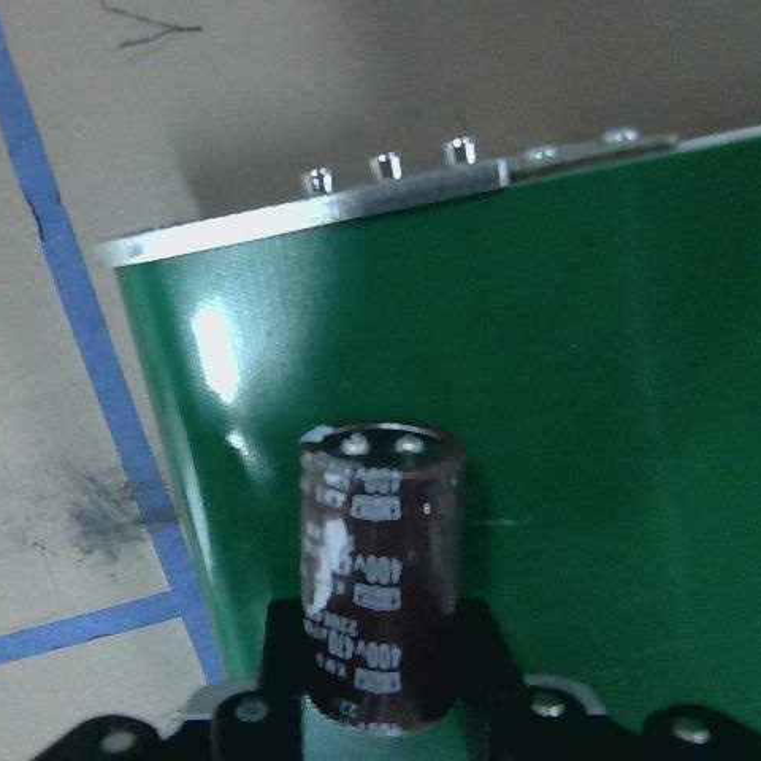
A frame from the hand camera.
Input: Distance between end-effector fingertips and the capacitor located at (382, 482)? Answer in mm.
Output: That's about 53 mm.
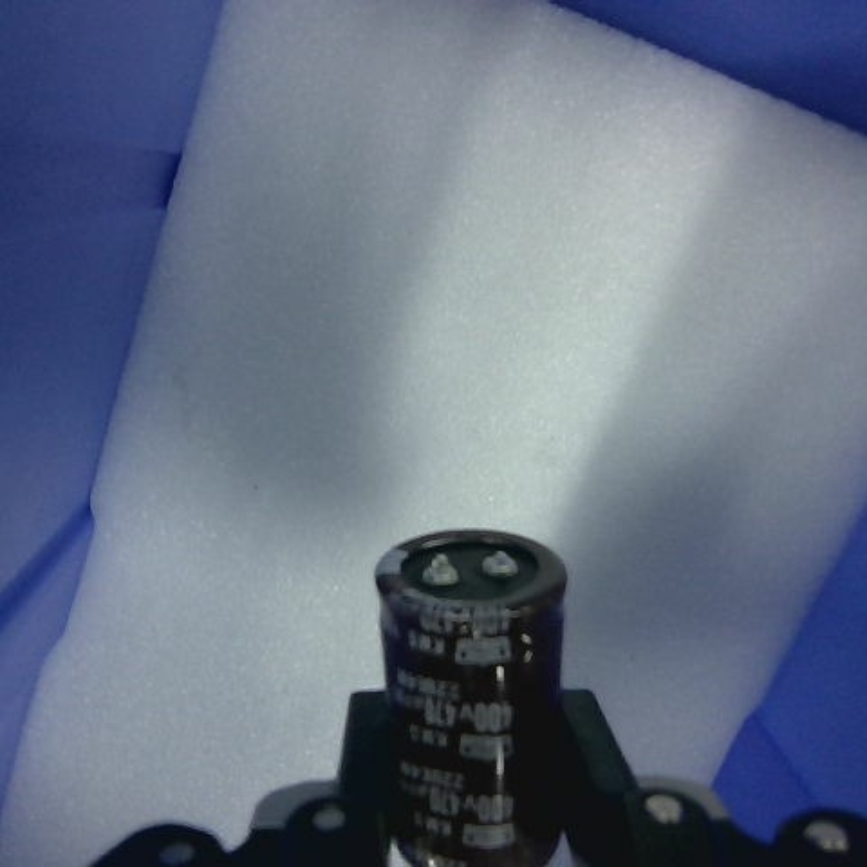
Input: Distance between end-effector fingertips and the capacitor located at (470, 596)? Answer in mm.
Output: That's about 41 mm.
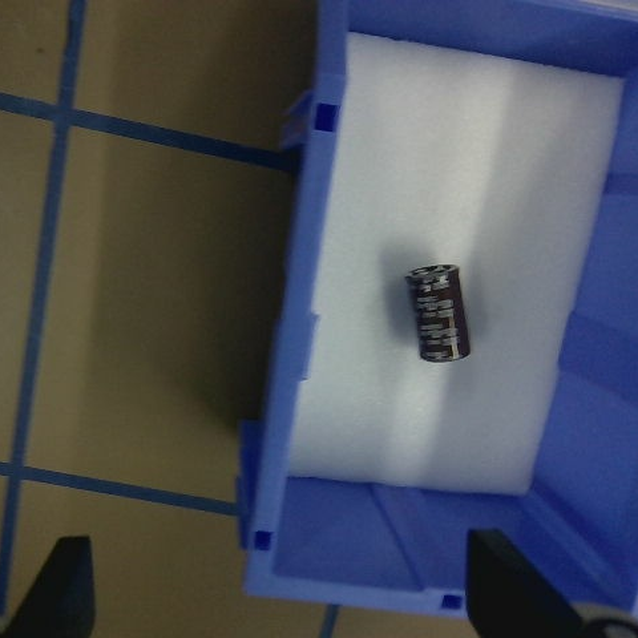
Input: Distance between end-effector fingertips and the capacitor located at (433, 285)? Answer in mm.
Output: That's about 246 mm.
